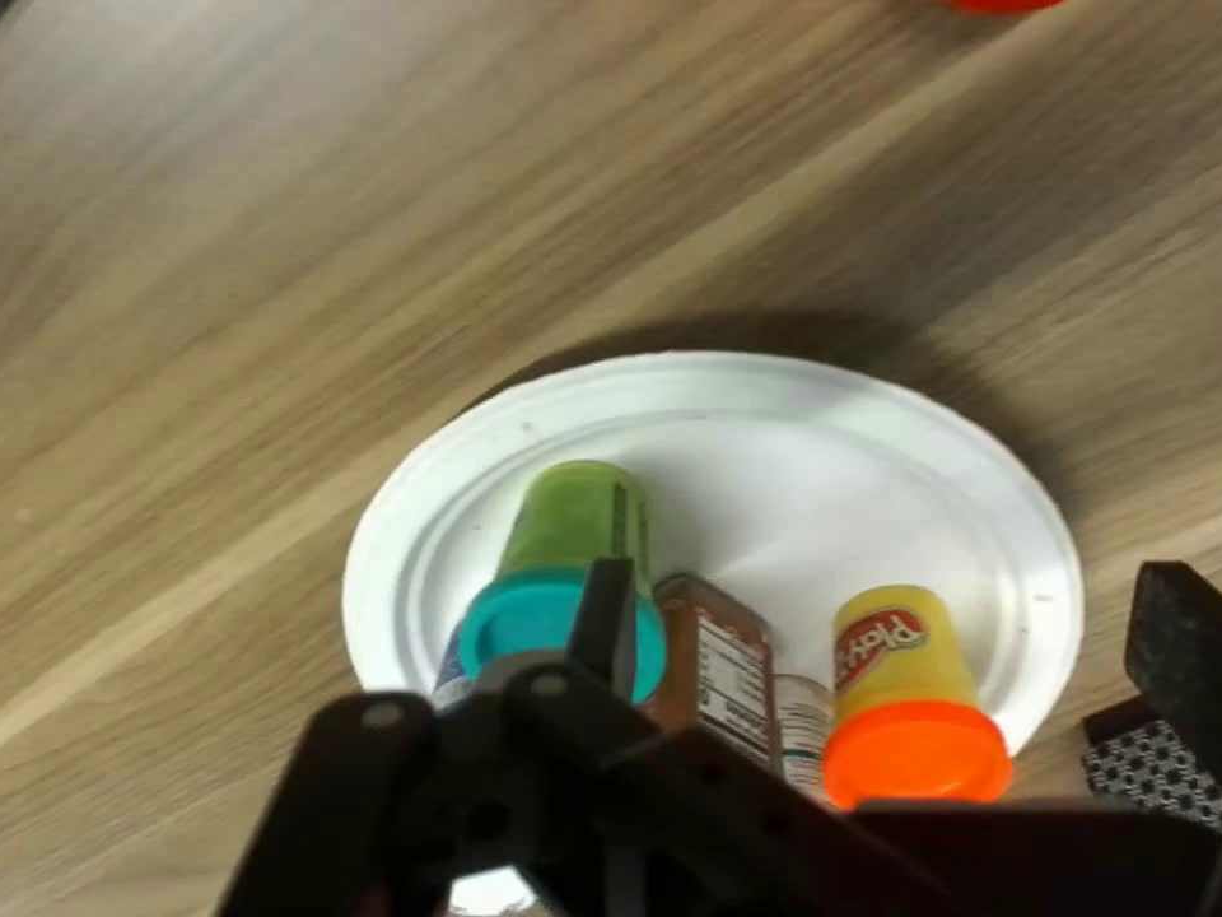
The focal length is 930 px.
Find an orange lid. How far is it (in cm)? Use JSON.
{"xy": [918, 749], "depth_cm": 25.3}
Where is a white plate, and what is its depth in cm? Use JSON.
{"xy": [834, 488], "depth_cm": 26.3}
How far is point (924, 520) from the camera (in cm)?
27.0
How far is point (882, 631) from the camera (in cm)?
27.4
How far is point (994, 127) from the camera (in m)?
0.204
